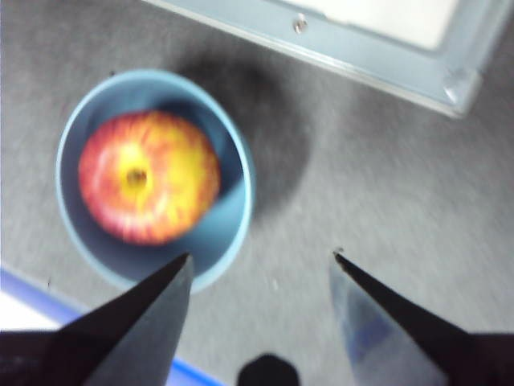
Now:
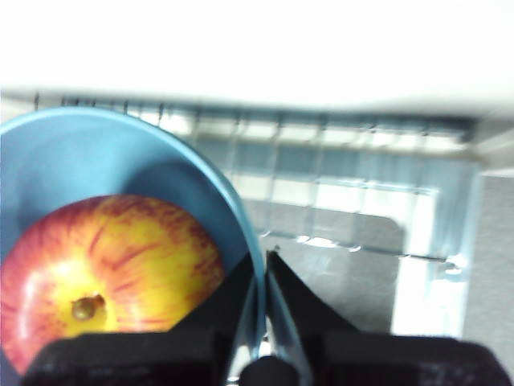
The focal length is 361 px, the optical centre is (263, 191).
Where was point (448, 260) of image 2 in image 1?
out of view
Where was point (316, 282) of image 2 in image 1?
out of view
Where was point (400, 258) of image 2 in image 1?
out of view
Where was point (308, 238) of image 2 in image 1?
out of view
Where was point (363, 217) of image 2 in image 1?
out of view
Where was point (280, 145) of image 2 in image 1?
out of view
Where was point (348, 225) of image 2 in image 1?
out of view
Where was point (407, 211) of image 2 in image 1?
out of view
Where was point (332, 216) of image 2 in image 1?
out of view
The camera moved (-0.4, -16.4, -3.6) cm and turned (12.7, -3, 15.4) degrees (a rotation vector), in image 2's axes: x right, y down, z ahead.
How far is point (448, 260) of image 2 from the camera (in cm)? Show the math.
Match in image 1: out of view, so can't triangulate
Estimated depth ≈ 23.6 cm
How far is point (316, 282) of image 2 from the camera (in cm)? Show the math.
Match in image 1: out of view, so can't triangulate
Estimated depth ≈ 26.2 cm
